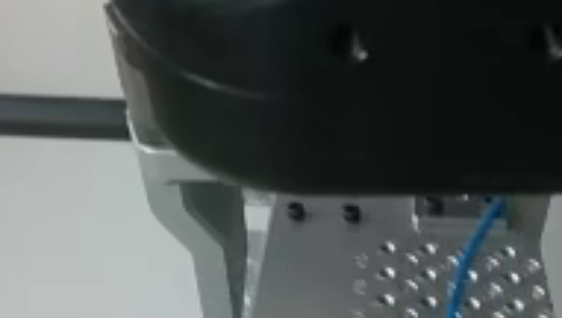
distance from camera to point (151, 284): 137.9 centimeters
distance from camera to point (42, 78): 190.1 centimeters
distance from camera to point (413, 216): 46.3 centimeters
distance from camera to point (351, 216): 46.5 centimeters
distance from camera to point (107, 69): 187.0 centimeters
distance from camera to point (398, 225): 46.0 centimeters
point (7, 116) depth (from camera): 63.1 centimeters
